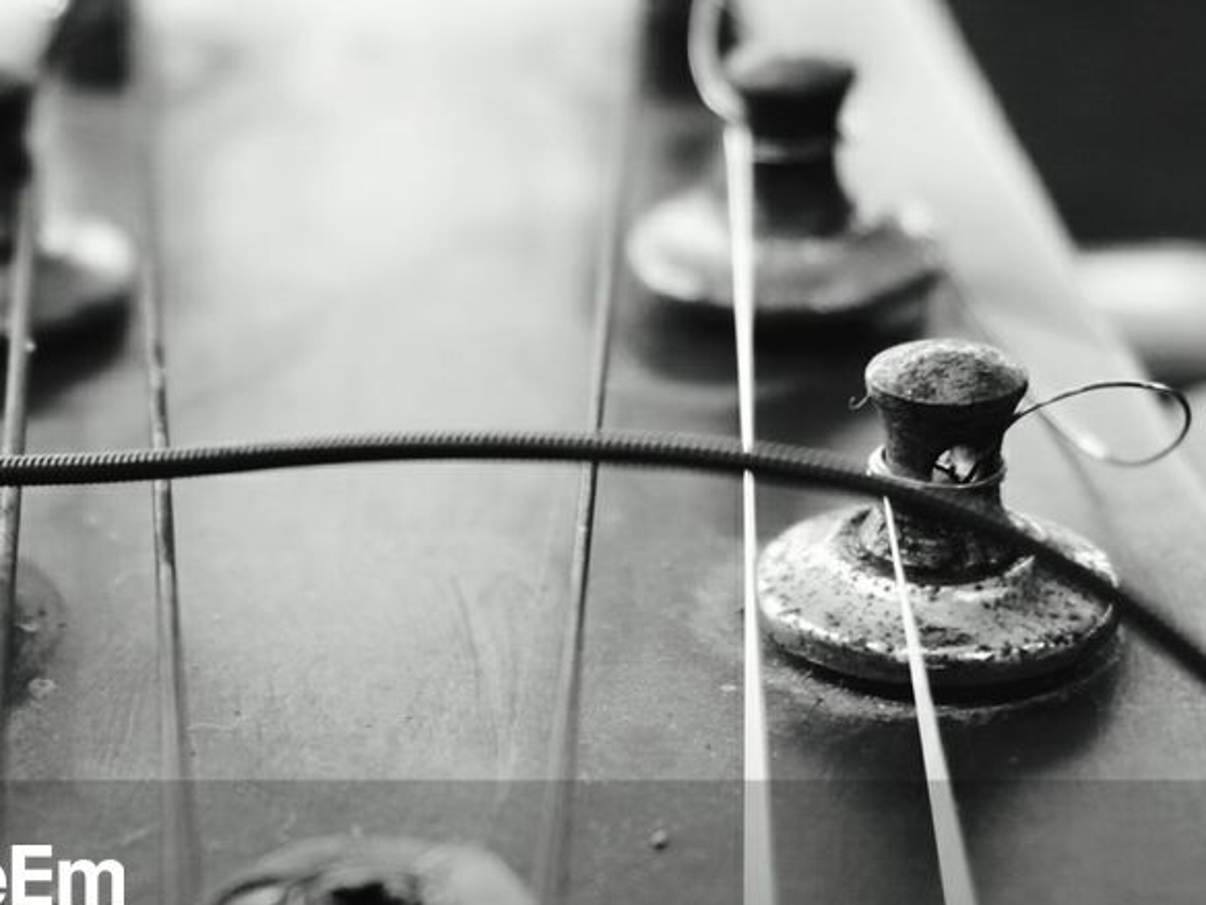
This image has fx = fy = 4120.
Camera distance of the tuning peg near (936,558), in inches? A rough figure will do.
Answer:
Roughly 6 in
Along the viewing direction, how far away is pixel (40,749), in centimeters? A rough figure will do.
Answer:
Roughly 14 cm
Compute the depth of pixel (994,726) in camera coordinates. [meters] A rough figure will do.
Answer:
Roughly 0.14 m
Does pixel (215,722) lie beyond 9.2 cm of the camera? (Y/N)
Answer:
Y
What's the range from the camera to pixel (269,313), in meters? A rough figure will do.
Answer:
Roughly 0.18 m
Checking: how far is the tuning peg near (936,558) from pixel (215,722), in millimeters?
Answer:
Roughly 26 mm
